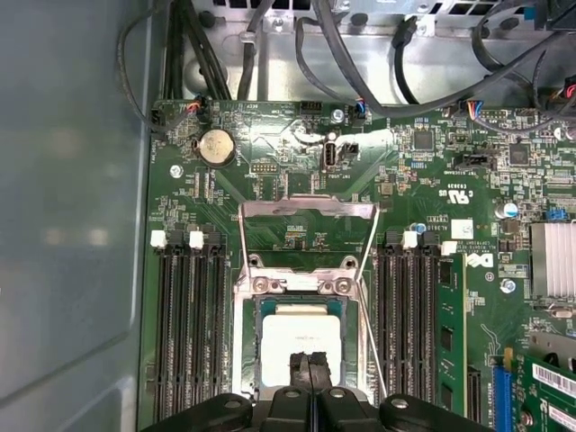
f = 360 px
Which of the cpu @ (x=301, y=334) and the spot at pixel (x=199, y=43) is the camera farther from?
The spot at pixel (x=199, y=43) is the farther one.

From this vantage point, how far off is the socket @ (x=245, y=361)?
Roughly 20.0 centimeters from the viewpoint.

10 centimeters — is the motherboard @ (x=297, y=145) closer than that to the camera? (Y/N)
N

